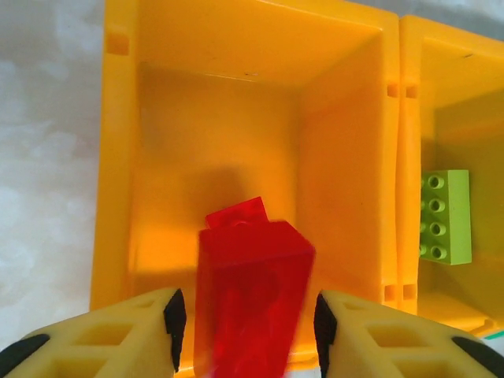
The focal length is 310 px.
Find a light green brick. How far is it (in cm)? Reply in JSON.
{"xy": [445, 222], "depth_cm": 20.7}
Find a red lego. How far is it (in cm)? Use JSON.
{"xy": [249, 212], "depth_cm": 16.2}
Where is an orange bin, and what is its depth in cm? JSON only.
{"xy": [237, 101], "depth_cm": 19.1}
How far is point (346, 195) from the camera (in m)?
0.160
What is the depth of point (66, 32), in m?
0.164
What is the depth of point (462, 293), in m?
0.211
